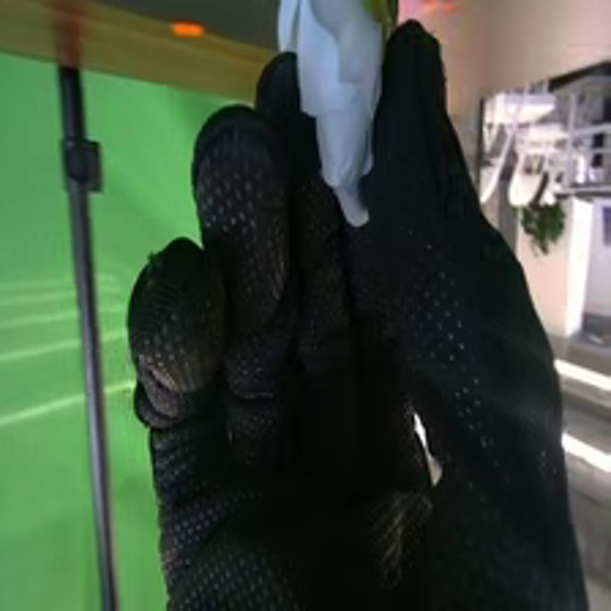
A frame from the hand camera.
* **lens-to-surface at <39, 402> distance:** 1042 millimetres
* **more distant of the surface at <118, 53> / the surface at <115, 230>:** the surface at <115, 230>
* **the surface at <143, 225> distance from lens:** 1118 millimetres
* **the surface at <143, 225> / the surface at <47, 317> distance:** 347 millimetres
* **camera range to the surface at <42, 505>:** 1067 millimetres
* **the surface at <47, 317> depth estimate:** 1030 millimetres
